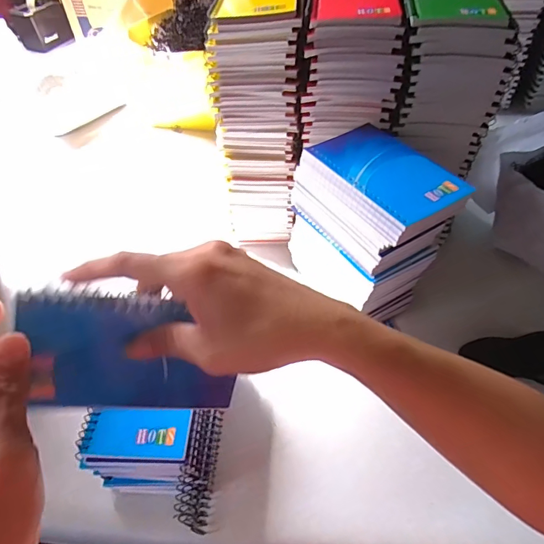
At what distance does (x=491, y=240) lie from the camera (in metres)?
0.547

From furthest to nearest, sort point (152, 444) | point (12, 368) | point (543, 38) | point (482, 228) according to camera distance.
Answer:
point (543, 38) > point (482, 228) > point (152, 444) > point (12, 368)

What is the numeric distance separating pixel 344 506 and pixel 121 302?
0.273m

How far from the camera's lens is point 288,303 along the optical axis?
0.704 feet

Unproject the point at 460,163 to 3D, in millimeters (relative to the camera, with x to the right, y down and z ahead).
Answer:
(205, -118, 449)

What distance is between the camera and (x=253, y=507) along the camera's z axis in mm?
375

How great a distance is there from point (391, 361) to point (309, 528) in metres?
0.224

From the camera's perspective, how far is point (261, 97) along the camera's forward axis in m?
0.430

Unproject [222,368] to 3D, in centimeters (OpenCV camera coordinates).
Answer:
(-2.6, 5.0, 21.9)

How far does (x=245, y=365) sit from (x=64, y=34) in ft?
3.702

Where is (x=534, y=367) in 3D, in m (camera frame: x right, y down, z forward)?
(0.273, 0.098, 0.440)

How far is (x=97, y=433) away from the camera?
0.338 meters

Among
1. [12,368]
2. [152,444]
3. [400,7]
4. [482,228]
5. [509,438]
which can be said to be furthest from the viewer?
[482,228]

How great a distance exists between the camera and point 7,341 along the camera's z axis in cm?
20.6

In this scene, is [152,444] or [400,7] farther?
[400,7]

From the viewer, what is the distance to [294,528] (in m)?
0.368

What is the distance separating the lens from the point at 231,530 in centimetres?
36.4

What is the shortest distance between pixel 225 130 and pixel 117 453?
1.087 ft

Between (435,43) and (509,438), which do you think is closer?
(509,438)

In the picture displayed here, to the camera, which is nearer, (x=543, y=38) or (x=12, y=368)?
(x=12, y=368)

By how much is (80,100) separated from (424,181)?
30.91 inches

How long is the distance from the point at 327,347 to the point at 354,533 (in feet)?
0.781

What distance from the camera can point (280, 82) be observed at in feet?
1.369
